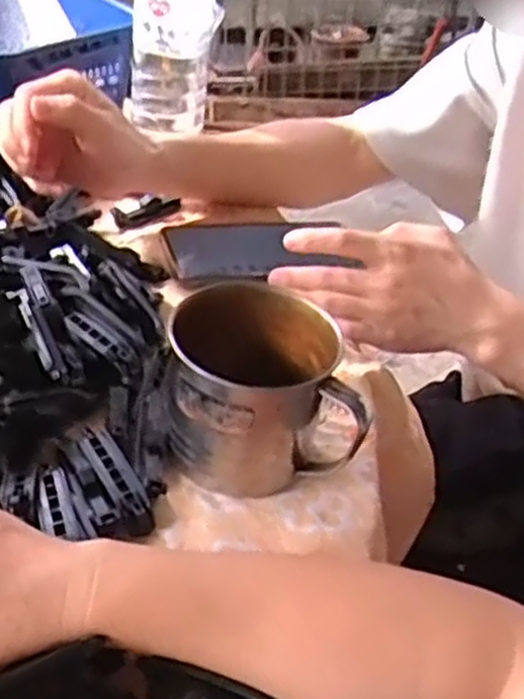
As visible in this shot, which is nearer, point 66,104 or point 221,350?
point 221,350

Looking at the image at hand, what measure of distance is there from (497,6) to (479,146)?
103mm

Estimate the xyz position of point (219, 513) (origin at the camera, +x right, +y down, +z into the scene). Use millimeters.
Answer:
(-25, 94, 432)

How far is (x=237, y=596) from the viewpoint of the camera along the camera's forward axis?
33.7cm

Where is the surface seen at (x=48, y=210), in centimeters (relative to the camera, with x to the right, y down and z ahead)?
(-16.9, -10.7, 60.7)

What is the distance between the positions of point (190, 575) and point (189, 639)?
3.0cm

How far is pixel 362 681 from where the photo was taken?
0.332 meters

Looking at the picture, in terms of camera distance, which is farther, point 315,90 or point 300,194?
point 315,90

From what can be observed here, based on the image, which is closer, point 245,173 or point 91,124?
point 91,124

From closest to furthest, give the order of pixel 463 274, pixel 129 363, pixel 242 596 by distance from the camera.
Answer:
1. pixel 242 596
2. pixel 129 363
3. pixel 463 274

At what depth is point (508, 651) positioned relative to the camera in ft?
1.118

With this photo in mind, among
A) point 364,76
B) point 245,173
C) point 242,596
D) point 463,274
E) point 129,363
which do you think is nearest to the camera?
point 242,596

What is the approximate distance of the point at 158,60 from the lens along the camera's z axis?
2.110ft

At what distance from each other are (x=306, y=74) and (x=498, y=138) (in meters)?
1.373

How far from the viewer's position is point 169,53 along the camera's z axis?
24.80 inches

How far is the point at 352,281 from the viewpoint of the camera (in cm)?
55.3

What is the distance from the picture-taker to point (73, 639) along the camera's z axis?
31.7 cm

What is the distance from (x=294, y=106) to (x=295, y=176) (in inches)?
52.49

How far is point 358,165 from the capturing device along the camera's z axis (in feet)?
2.258

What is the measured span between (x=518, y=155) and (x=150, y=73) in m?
0.303

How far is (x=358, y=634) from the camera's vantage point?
329 mm

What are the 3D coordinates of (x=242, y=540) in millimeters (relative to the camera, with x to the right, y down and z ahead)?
(-11, 107, 421)

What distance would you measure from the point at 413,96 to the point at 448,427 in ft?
0.887
